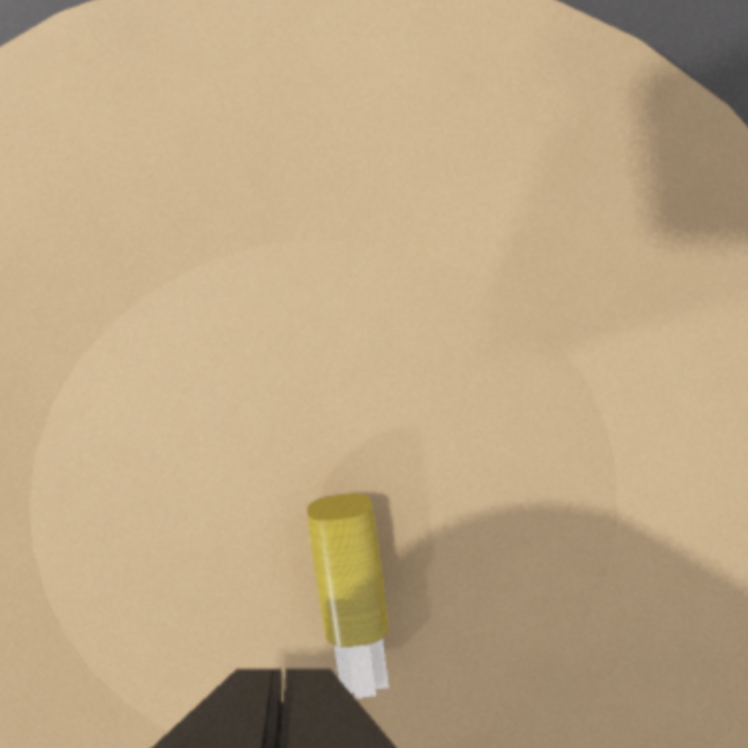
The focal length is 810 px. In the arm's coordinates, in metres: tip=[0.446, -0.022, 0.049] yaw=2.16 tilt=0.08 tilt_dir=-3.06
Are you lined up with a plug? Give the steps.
Plug: at (351, 587)
Where the gripper would land: (289, 567)
Error right in the image ≈ 0.015 m
Error up in the image ≈ 0.002 m
Image right, in the arm's axes = (cos(yaw), sin(yaw)) = (cos(2.16), sin(2.16)) = (-0.556, 0.831)
Image up, in the arm's axes = (-sin(yaw), cos(yaw)) = (-0.831, -0.556)
Move = error right × image right + error up × image up = 0.015 × (-0.556, 0.831) + 0.002 × (-0.831, -0.556) = (-0.010, 0.011) m
New position = tip + move = (0.446, -0.022) + (-0.010, 0.011) = (0.436, -0.011) m
Distance to move = √((-0.010)² + 0.011²) = 0.015 m
Lined up (within 0.02 m)? 0.015 < 0.02, so yes
